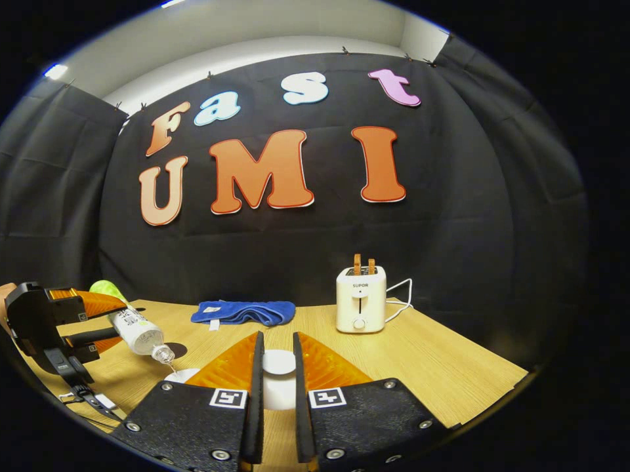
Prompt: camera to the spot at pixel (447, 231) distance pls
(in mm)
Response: 593

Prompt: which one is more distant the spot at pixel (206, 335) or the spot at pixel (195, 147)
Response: spot at pixel (195, 147)

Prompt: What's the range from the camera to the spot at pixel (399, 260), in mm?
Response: 640

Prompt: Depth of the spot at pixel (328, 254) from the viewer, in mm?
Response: 661

